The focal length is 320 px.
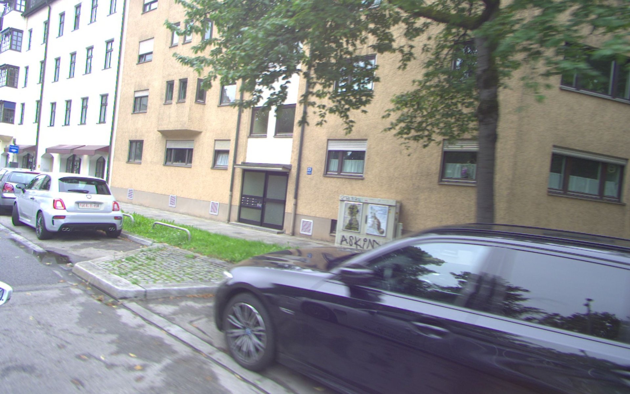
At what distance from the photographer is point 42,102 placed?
2637cm

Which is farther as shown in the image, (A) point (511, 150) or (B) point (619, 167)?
(B) point (619, 167)

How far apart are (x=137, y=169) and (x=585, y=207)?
65.4ft

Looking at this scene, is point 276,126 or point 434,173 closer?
point 434,173

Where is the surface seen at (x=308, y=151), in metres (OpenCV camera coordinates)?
(-0.28, -1.94, 12.02)

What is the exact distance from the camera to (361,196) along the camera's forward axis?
10611mm

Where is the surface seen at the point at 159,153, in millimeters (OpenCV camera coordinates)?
(-8290, -2682, 17170)

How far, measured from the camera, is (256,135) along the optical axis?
13.7 metres

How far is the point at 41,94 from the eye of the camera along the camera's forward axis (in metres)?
26.7

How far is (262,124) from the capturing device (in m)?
14.5

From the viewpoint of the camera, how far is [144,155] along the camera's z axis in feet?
58.8

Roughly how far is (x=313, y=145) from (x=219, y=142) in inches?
208

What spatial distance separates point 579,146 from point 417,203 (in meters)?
4.54

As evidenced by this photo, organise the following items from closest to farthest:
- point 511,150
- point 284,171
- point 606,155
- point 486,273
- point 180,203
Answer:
point 486,273
point 511,150
point 606,155
point 284,171
point 180,203

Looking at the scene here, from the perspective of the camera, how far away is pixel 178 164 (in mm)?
16391

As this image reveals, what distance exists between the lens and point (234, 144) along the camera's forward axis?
14.2 meters

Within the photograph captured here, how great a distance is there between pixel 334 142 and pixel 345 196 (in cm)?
215

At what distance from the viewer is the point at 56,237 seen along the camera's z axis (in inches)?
297

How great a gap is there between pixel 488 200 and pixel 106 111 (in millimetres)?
23947

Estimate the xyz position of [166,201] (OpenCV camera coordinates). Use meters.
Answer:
(-7.70, -0.23, 16.66)

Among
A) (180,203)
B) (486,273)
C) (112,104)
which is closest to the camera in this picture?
(486,273)

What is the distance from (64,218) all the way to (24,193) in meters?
2.30
